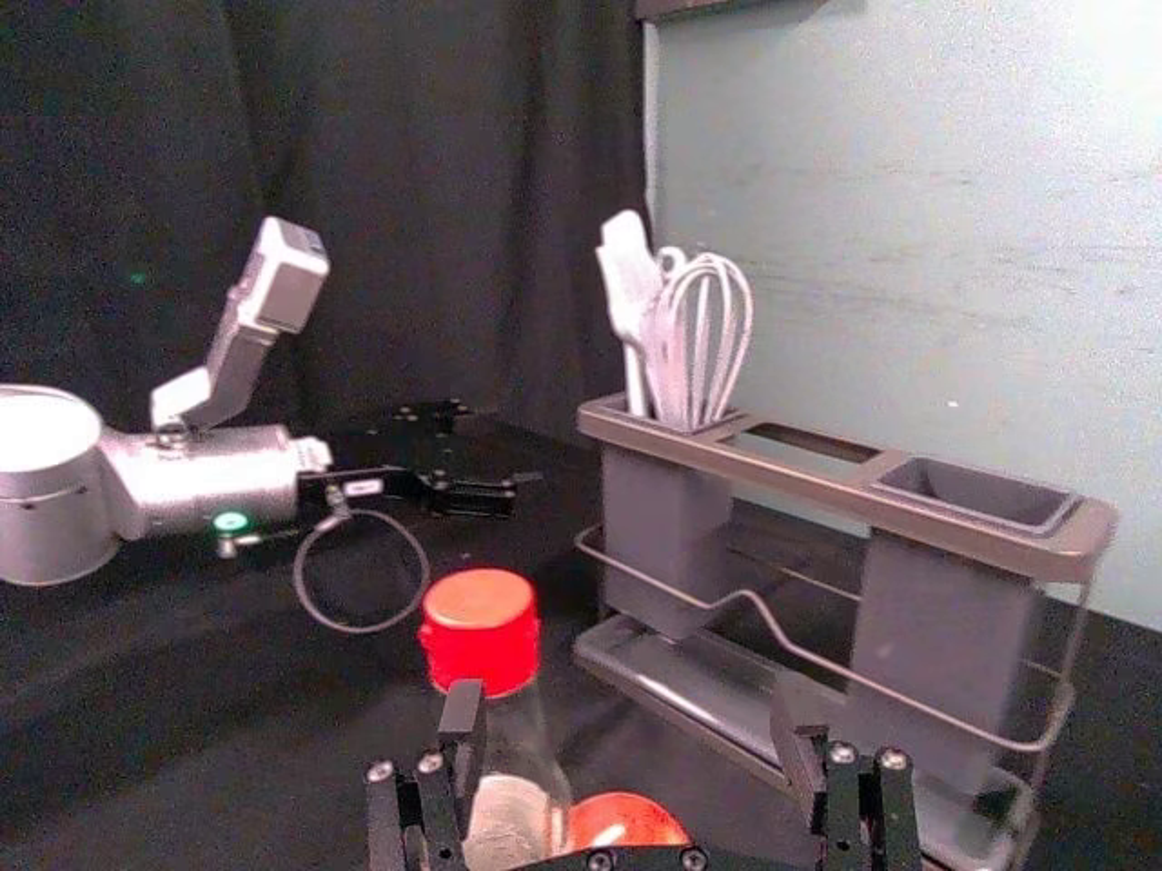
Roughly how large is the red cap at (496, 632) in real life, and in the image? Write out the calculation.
Physical size ≈ 3.0 cm
Edge pixels: (420, 632), (538, 632)
Size in pixels = 538 - 420 = 118 px
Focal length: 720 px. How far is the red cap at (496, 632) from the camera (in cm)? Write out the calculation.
Depth = focal length × physical size / size in pixels = 720 × 3.0 / 118 = 18.3 cm
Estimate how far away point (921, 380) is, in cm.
81.1
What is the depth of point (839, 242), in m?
0.832
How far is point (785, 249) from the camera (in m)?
0.880
